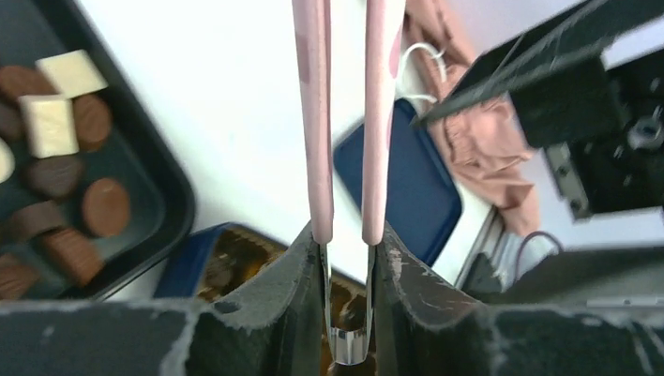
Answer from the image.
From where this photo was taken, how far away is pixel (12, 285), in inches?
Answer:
8.8
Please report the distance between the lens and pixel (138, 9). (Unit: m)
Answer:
0.320
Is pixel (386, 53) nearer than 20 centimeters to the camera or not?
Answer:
Yes
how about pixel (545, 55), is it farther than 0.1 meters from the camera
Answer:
Yes
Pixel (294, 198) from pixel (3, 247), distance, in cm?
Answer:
21.2
